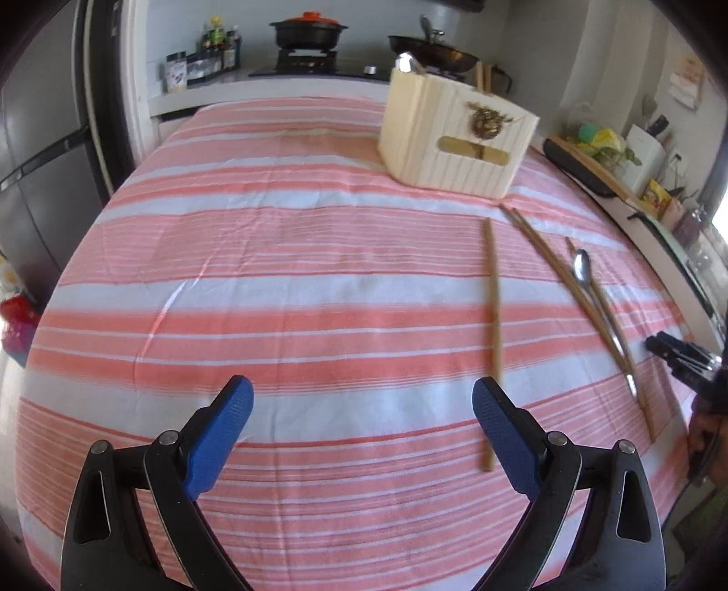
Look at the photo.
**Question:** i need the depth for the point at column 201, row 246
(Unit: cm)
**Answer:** I'd estimate 18.7cm.

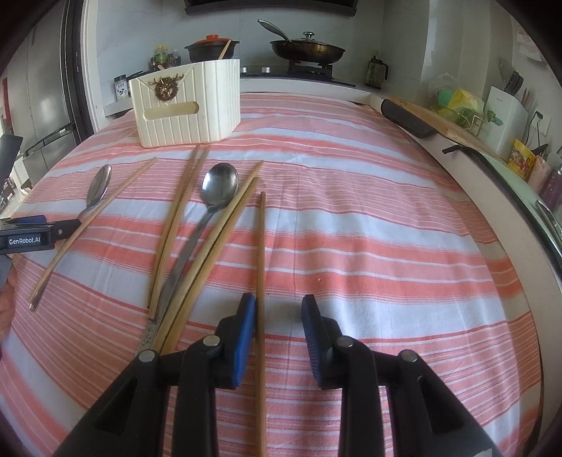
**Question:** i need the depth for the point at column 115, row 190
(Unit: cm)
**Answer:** I'd estimate 20.0cm.

